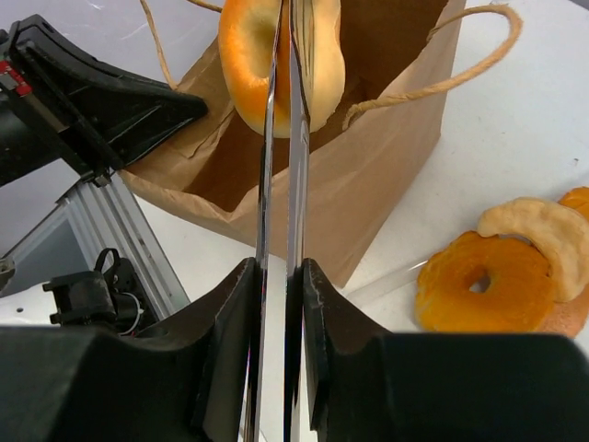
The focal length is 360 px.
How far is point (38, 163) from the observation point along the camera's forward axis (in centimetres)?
25.2

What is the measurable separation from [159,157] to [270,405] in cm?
36.5

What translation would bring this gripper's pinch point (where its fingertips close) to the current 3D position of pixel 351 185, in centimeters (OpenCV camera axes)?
(4.8, -4.7, 12.0)

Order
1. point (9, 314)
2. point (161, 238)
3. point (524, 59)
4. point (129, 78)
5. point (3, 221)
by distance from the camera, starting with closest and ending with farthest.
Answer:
point (129, 78) < point (9, 314) < point (524, 59) < point (161, 238) < point (3, 221)

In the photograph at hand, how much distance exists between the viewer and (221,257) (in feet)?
1.874

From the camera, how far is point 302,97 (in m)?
0.143

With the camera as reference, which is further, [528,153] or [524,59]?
[524,59]

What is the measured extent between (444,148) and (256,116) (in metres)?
0.381

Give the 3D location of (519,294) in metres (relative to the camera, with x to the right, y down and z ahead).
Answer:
(0.213, 0.064, 0.338)

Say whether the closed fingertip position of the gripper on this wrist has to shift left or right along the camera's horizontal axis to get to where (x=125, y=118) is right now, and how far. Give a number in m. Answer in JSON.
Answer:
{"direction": "left", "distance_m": 0.115}

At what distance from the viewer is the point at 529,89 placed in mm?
477

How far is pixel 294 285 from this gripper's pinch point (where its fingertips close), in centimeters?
1.3

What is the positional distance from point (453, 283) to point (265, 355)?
0.271m

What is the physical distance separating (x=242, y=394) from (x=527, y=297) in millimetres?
321

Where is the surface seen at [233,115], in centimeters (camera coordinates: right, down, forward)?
(-5.3, -9.5, 30.9)

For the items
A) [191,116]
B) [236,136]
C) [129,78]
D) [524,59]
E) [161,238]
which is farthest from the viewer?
[161,238]

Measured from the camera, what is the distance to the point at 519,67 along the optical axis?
1.605 ft

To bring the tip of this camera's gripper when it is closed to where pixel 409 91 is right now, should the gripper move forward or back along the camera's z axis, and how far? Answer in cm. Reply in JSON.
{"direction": "forward", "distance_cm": 7.4}

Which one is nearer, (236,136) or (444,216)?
(236,136)

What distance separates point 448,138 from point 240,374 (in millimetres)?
479

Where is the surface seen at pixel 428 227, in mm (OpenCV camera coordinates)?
(176, 2, 475)

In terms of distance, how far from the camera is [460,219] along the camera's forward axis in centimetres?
46.4

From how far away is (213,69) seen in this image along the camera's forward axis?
0.270m

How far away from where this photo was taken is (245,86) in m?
0.192

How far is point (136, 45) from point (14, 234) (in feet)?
1.510

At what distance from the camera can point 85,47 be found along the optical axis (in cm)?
54.1

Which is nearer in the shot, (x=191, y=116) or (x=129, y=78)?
(x=129, y=78)
